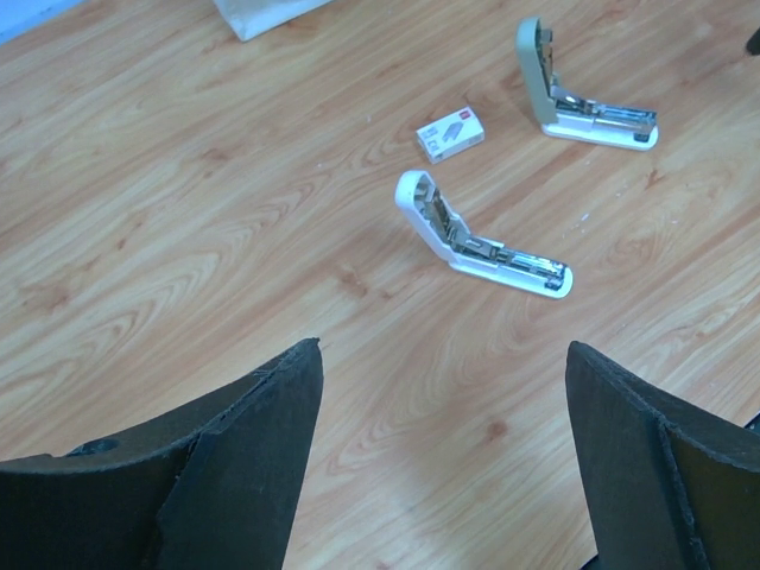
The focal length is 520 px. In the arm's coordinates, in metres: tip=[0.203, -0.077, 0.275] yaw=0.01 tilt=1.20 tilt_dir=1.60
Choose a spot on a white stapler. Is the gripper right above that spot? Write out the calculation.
White stapler: at (474, 255)
Spot straight below the gripper: (456, 414)
Error right in the picture ~ 0.015 m
Error up in the picture ~ 0.123 m
Picture right, in the arm's axes = (cos(yaw), sin(yaw)) = (cos(0.01), sin(0.01)) = (1.000, 0.010)
Picture up, in the arm's axes = (-sin(yaw), cos(yaw)) = (-0.010, 1.000)
Move = error right * picture right + error up * picture up = 0.015 * (1.000, 0.010) + 0.123 * (-0.010, 1.000) = (0.014, 0.123) m
Goal = tip + move = (0.203, -0.077) + (0.014, 0.123) = (0.217, 0.046) m
Length of the move = sqrt(0.014**2 + 0.123**2) = 0.124 m
Lined up (within 0.02 m)? 0.124 >= 0.02, so no
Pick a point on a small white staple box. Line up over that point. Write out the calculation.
Small white staple box: at (454, 133)
Spot straight below the gripper: (456, 414)
Error right in the picture ~ -0.002 m
Error up in the picture ~ 0.242 m
Picture right, in the arm's axes = (cos(yaw), sin(yaw)) = (cos(0.01), sin(0.01)) = (1.000, 0.010)
Picture up, in the arm's axes = (-sin(yaw), cos(yaw)) = (-0.010, 1.000)
Move = error right * picture right + error up * picture up = -0.002 * (1.000, 0.010) + 0.242 * (-0.010, 1.000) = (-0.004, 0.242) m
Goal = tip + move = (0.203, -0.077) + (-0.004, 0.242) = (0.199, 0.165) m
Length of the move = sqrt((-0.004)**2 + 0.242**2) = 0.242 m
Lined up already (within 0.02 m)? 0.242 >= 0.02, so no
